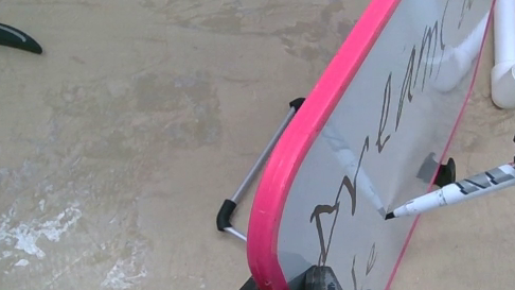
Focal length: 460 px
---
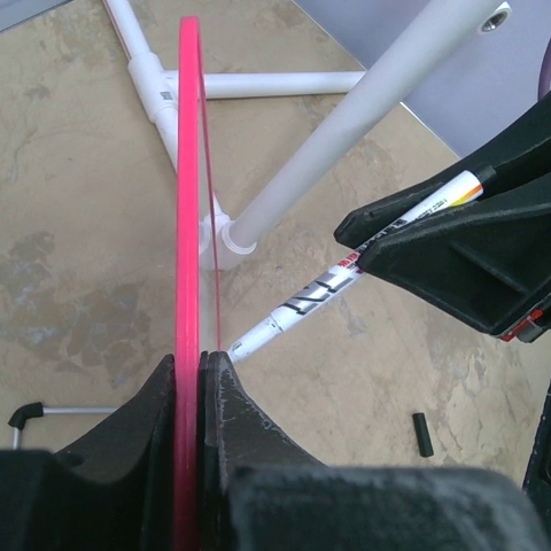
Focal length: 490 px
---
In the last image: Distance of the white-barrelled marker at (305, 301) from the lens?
Measured from the camera, the white-barrelled marker at (305, 301) is 18.9 centimetres away.
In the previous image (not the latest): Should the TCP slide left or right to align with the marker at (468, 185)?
With the gripper as reference, the marker at (468, 185) sits to the right.
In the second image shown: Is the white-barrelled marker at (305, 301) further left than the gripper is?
No
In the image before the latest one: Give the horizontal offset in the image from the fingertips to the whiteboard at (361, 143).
The TCP must translate sideways to align with the whiteboard at (361, 143), by 2.3 centimetres right.
